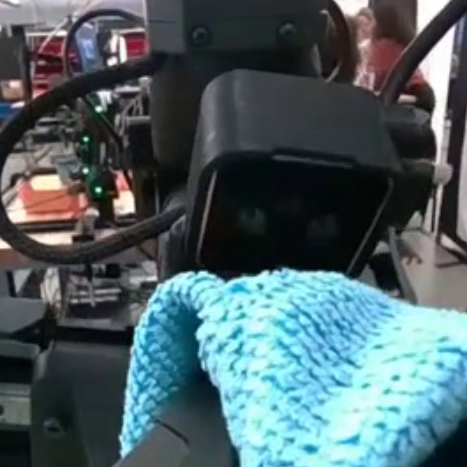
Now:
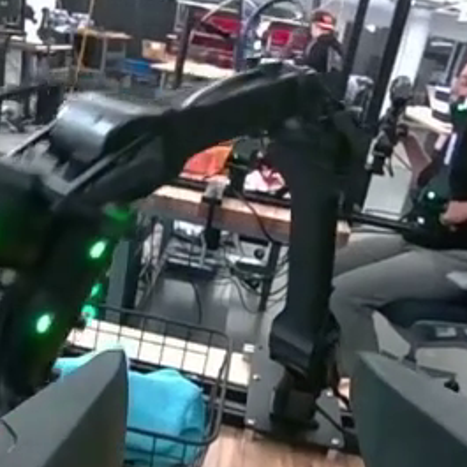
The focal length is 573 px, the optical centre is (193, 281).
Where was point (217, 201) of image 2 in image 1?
[89, 237]
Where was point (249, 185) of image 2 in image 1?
[119, 210]
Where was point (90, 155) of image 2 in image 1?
moved
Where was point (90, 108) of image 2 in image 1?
moved
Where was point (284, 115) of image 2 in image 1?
moved
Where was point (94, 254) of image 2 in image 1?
moved
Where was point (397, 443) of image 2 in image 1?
on the gripper
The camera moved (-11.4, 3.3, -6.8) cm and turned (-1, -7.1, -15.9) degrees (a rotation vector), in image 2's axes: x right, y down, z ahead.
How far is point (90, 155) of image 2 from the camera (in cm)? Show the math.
In image 1: it moved, so can't triangulate
Estimated depth ≈ 34.9 cm
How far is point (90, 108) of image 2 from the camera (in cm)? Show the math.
In image 1: it moved, so can't triangulate
Estimated depth ≈ 36.6 cm
